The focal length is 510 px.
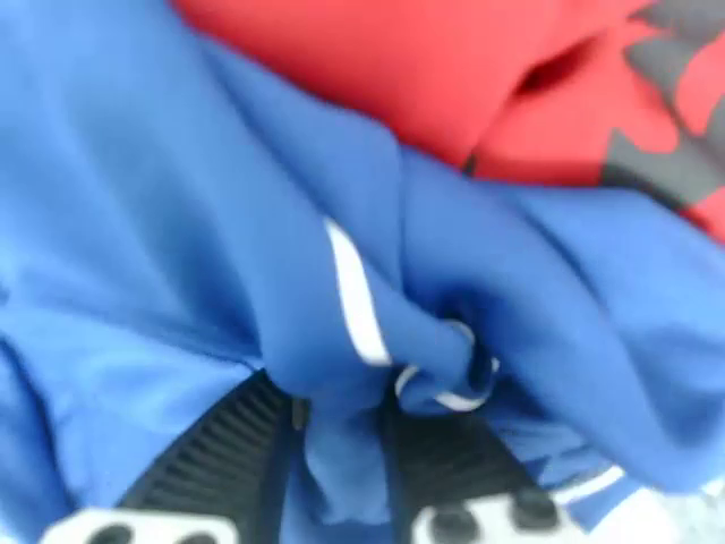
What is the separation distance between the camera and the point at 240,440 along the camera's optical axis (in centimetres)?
9.7

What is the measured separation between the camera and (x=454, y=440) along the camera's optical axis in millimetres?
96

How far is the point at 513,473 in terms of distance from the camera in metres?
0.09

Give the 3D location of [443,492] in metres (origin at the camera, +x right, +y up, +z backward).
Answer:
(0.013, -0.035, -0.083)

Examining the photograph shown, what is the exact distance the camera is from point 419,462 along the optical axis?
90 millimetres

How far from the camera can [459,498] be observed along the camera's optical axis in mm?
82

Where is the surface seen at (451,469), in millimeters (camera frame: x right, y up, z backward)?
(16, -34, -88)

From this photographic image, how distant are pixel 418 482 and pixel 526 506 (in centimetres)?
1.7

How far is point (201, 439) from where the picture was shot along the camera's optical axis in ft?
0.31

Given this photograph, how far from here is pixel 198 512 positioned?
79 millimetres

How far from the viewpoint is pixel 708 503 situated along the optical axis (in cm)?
19.7

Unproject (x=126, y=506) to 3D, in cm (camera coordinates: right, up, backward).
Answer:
(-3.6, -3.6, -7.9)

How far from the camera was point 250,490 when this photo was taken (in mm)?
85
